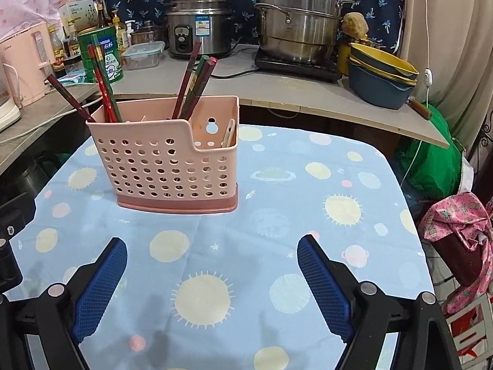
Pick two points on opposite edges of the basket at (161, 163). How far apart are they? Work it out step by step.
True span ≈ 16.0 cm
Opposite edges: (162, 98), (162, 212)
Span in pixels = 212 - 98 = 114 px
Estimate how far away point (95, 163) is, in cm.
43.7
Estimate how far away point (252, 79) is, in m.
0.642
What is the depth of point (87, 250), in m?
0.289
